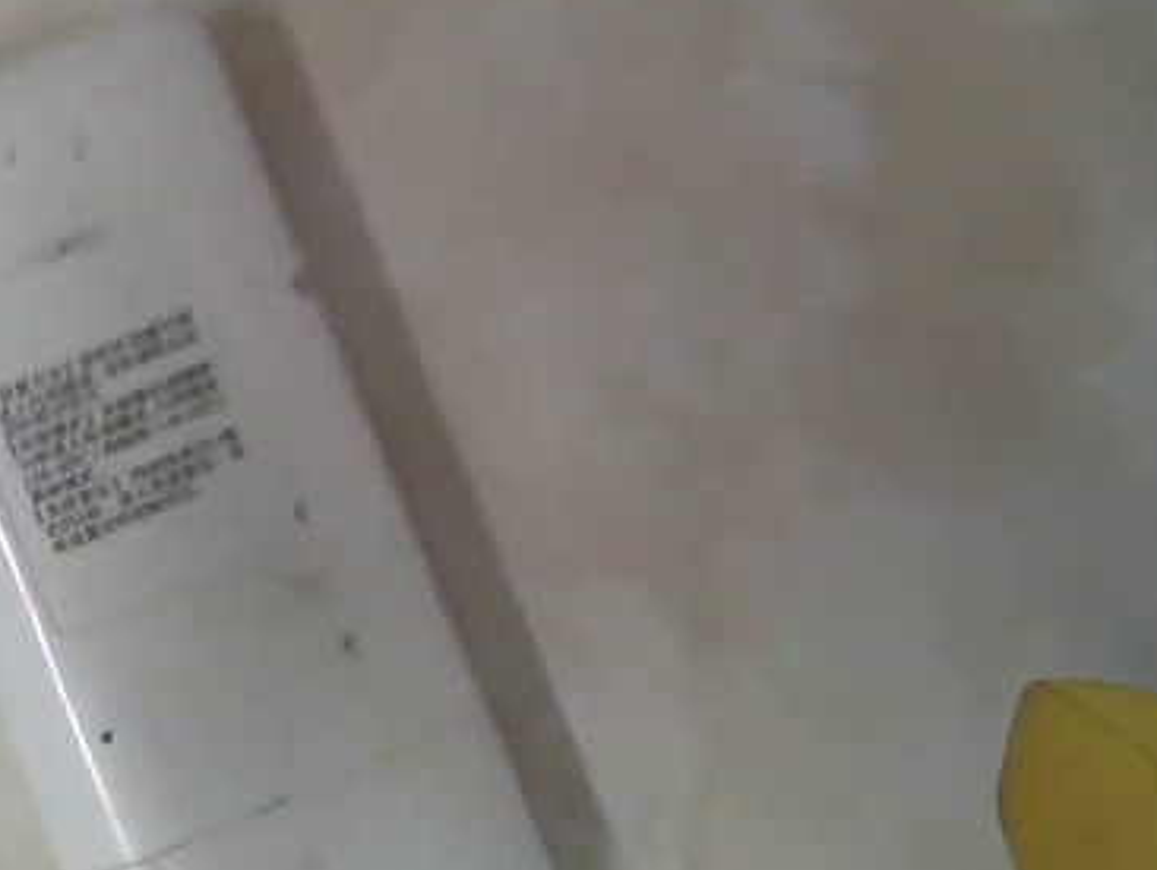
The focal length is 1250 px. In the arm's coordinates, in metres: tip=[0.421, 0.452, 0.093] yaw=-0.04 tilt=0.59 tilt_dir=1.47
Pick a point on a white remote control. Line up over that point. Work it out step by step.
White remote control: pixel (175, 517)
Spot straight below the gripper: (380, 642)
Error right in the picture ≈ -0.024 m
Error up in the picture ≈ 0.014 m
Picture right, in the arm's axes = (cos(yaw), sin(yaw)) = (cos(-0.04), sin(-0.04)) = (0.999, -0.040)
Picture up, in the arm's axes = (-sin(yaw), cos(yaw)) = (0.040, 0.999)
Move = error right × picture right + error up × picture up = -0.024 × (0.999, -0.040) + 0.014 × (0.040, 0.999) = (-0.023, 0.015) m
New position = tip + move = (0.421, 0.452) + (-0.023, 0.015) = (0.398, 0.467) m
Distance to move = √((-0.023)² + 0.015²) = 0.027 m
Lined up before the move (within 0.02 m)? 0.027 ≥ 0.02, so no
